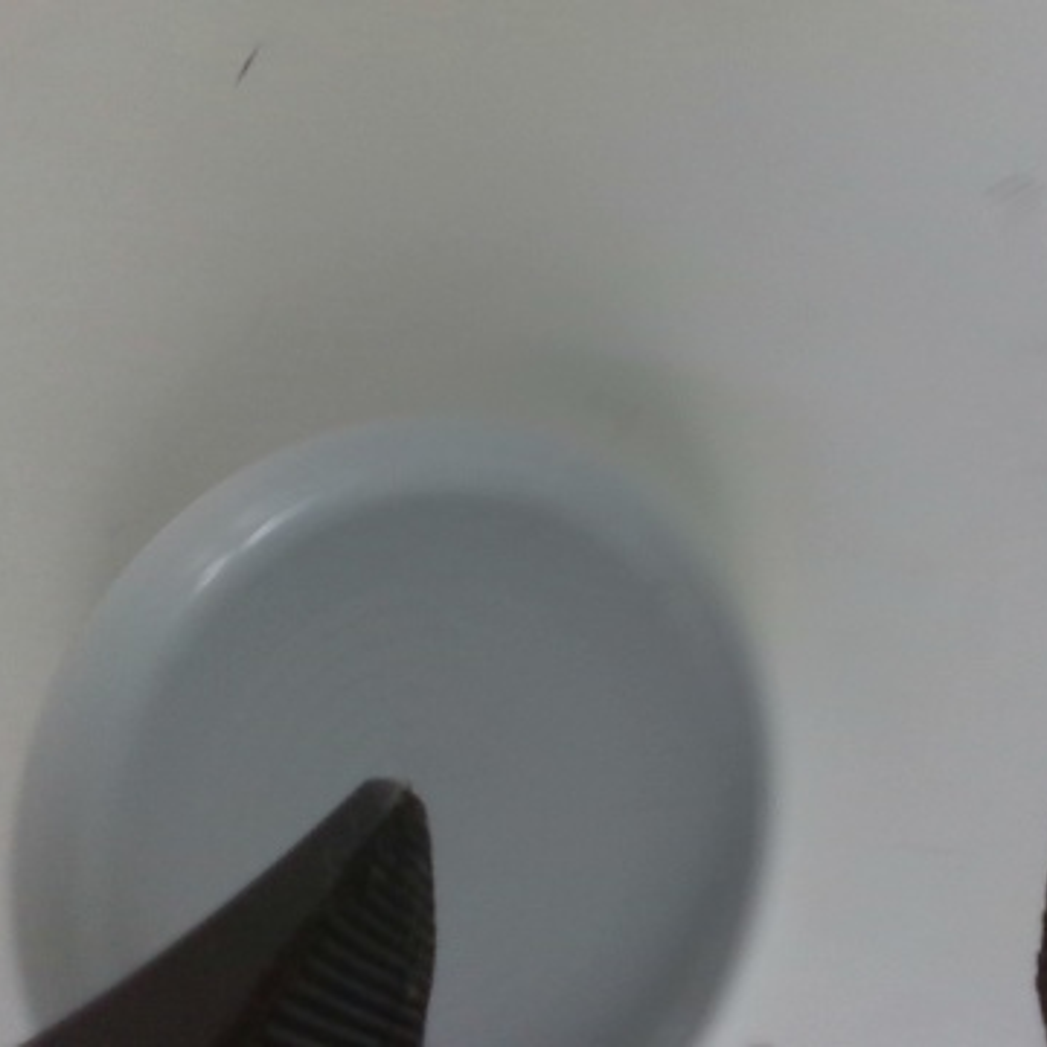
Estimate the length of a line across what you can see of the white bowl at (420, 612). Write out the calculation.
True size ≈ 18.1 cm
Edge pixels: (51, 708), (759, 754)
Apparent size = √((759 - 51)² + (754 - 708)²) = 709 px
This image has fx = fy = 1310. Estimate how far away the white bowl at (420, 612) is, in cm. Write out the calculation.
Distance = focal length × true size / apparent size = 1310 × 18.1 / 709 = 33.4 cm
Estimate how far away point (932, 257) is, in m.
0.323
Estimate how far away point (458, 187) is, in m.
0.359
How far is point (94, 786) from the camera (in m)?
0.325
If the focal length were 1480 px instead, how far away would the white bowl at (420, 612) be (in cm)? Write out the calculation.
Distance = focal length × true size / apparent size = 1480 × 18.1 / 709 = 37.8 cm
